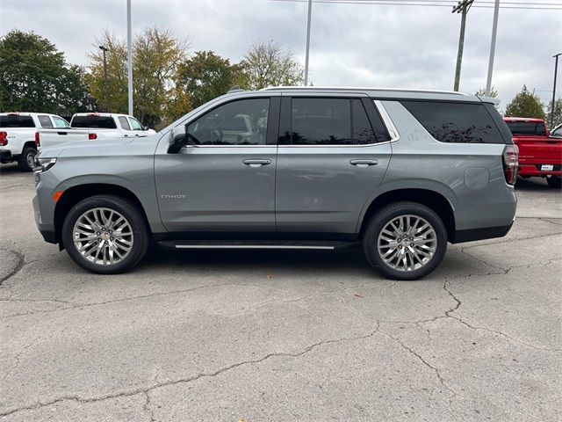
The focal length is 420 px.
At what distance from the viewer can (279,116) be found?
439 cm

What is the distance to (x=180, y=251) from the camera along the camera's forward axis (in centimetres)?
549

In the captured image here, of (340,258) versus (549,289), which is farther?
(340,258)

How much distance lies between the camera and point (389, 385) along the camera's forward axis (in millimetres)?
2652

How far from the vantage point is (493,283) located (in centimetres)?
453

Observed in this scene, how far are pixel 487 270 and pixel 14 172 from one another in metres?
14.7

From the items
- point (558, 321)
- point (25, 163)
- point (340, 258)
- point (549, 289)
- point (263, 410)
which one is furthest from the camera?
point (25, 163)

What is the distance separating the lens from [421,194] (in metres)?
4.54

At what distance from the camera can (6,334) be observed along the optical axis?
127 inches

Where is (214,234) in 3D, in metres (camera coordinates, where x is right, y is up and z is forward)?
(-0.71, -0.25, 4.50)

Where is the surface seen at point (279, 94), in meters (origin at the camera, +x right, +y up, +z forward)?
(-0.01, 1.23, 4.45)

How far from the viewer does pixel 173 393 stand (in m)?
2.54

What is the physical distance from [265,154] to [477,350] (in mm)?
2574

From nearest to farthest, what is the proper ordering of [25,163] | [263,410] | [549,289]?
[263,410], [549,289], [25,163]

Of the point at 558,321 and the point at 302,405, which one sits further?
the point at 558,321

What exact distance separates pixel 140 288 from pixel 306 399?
232 cm

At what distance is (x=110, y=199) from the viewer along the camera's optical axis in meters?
4.40

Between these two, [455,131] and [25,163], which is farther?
[25,163]

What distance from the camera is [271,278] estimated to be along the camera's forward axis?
4.52 meters

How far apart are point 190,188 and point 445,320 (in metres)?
2.72

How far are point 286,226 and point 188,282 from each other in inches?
46.5

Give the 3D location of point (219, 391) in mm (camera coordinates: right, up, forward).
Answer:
(-379, -1103, 2566)

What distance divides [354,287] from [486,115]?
91.0 inches
